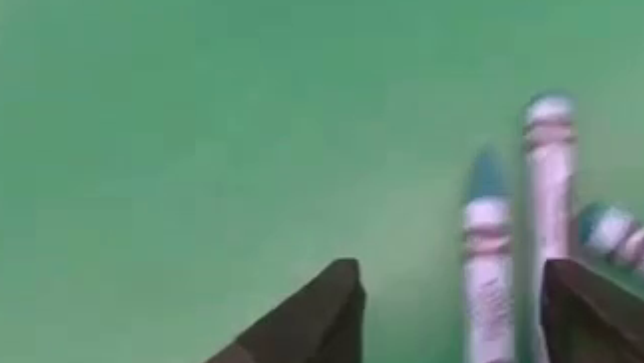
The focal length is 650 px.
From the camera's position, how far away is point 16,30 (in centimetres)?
16.5

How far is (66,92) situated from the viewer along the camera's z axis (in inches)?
6.22

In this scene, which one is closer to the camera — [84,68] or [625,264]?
[625,264]

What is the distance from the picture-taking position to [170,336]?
0.14m

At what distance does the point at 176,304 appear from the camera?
5.47 inches

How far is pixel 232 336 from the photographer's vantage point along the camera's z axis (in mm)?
136

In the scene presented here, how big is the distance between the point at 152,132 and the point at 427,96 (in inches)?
2.52

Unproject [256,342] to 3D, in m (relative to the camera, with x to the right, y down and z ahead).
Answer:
(-0.007, 0.019, 0.076)

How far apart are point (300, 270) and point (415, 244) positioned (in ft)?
0.08

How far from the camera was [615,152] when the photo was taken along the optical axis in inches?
5.52

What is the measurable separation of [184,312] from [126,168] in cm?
3.6

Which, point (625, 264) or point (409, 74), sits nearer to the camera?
point (625, 264)

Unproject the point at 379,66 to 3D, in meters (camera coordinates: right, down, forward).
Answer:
(0.014, -0.027, 0.154)

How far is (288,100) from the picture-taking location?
0.502 ft

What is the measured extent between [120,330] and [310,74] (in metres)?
0.07

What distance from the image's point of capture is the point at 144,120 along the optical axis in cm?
15.4

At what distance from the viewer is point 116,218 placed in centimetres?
14.7

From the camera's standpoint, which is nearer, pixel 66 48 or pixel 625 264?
pixel 625 264

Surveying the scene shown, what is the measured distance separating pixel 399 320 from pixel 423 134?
0.04 metres

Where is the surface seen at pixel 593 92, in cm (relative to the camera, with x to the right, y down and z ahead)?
(6.4, -2.1, 14.6)

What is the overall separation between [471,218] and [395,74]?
0.04m
